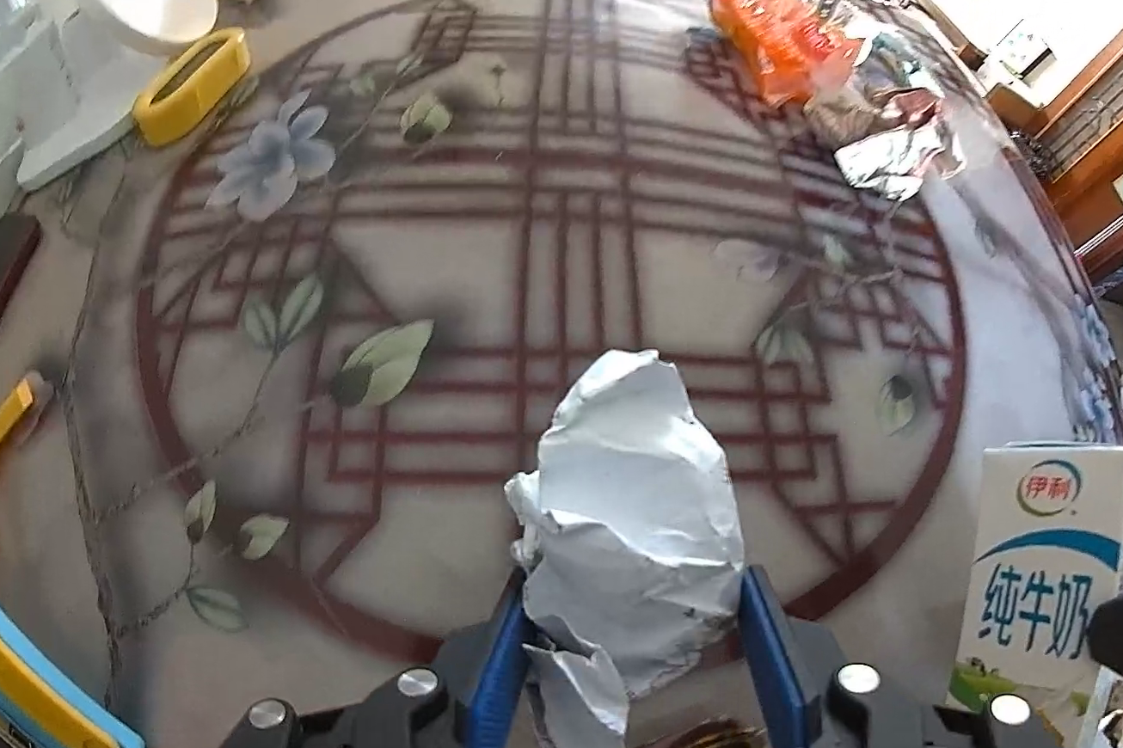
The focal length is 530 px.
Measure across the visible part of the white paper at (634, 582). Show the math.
Real size ≈ 4.6 cm
Opposite edges: (524, 596), (742, 570)
Size in pixels = √((742 − 524)² + (596 − 570)²) = 220 px
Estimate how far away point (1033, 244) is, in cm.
31.9
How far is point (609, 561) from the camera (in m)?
0.10
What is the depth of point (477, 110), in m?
0.22
